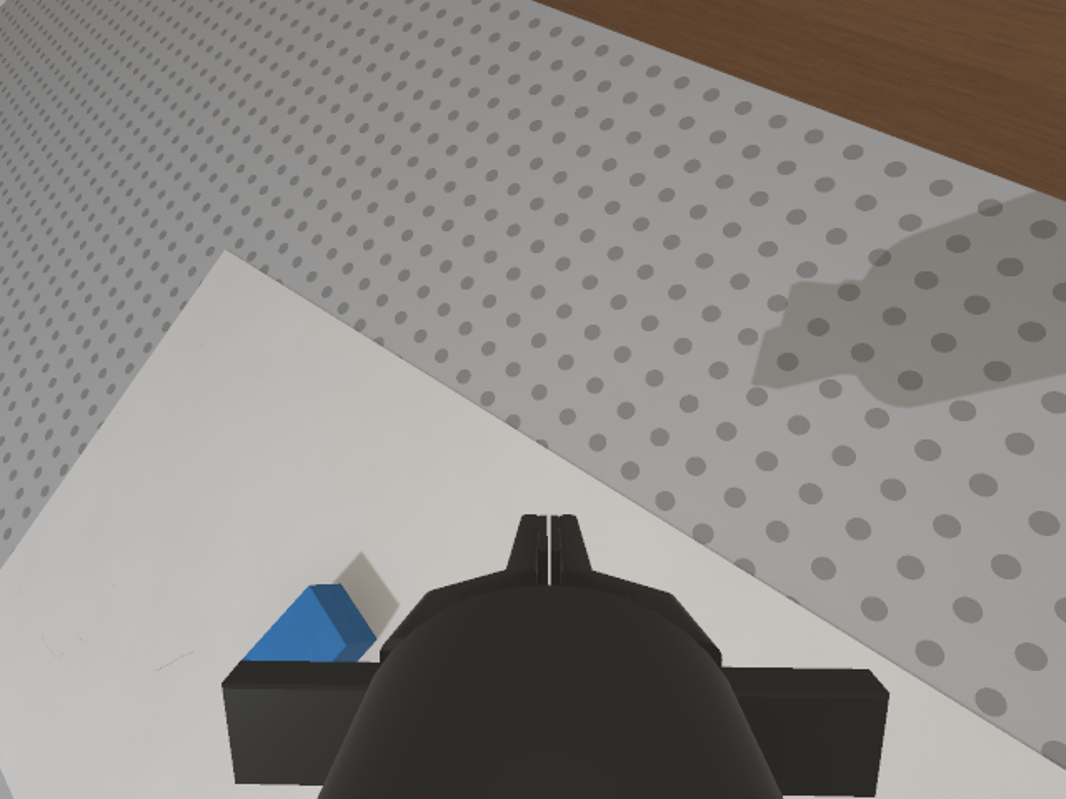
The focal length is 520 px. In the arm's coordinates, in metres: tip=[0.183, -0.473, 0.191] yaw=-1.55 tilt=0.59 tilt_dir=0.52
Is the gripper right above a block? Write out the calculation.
Block: at (317, 630)
Going straight down, the gripper lands at: (625, 558)
Gap right in the image ≈ -0.148 m
Gap up in the image ≈ -0.034 m
Image right, in the arm's axes = (cos(yaw), sin(yaw)) = (cos(-1.55), sin(-1.55)) = (0.021, -1.000)
Image up, in the arm's axes = (-sin(yaw), cos(yaw)) = (1.000, 0.021)
Move = gap right · image right + gap up · image up = -0.148 · (0.021, -1.000) + (-0.034) · (1.000, 0.021) = (-0.037, 0.147) m
Target = tip + move = (0.183, -0.473) + (-0.037, 0.147) = (0.146, -0.326) m
Distance to move = √((-0.037)² + 0.147²) = 0.152 m
Lined up (within 0.02 m)? 0.152 ≥ 0.02, so no
